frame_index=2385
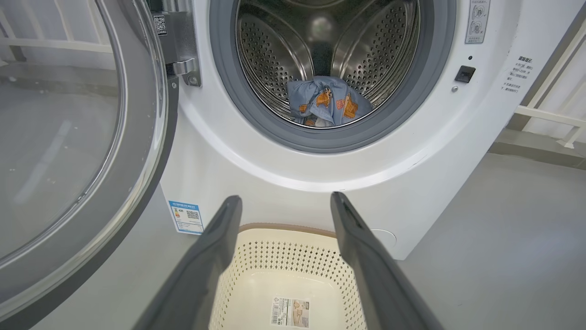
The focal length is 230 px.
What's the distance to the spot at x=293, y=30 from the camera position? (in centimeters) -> 58.0
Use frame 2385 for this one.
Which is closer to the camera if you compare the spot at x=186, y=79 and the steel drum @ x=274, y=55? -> spot at x=186, y=79
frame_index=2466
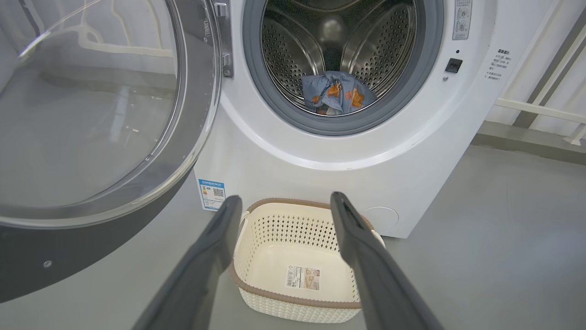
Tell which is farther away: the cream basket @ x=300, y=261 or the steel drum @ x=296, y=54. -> steel drum
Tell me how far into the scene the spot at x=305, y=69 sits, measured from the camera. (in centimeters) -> 69.7
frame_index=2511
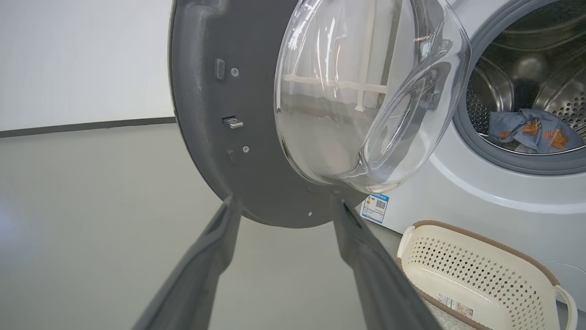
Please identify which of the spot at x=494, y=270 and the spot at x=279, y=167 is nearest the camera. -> spot at x=279, y=167
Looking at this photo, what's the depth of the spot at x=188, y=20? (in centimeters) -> 17.0
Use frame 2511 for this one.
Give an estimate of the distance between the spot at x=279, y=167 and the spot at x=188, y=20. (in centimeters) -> 16.7
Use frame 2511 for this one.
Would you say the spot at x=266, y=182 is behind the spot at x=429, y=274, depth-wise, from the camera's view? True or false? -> False.
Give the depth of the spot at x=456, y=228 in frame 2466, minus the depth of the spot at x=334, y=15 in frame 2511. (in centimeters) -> 44.5
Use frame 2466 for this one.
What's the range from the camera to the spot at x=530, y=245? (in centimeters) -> 63.2
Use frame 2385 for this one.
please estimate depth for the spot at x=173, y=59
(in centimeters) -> 27.4
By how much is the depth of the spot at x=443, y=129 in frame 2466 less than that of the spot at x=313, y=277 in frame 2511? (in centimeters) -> 16.0
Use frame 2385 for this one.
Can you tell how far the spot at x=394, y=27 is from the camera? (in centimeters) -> 51.8
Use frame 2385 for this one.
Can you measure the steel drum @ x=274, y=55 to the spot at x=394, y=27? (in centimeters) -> 29.8
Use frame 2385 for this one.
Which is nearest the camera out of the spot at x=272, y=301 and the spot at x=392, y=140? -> spot at x=392, y=140
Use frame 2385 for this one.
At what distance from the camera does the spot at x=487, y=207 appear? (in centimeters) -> 75.9
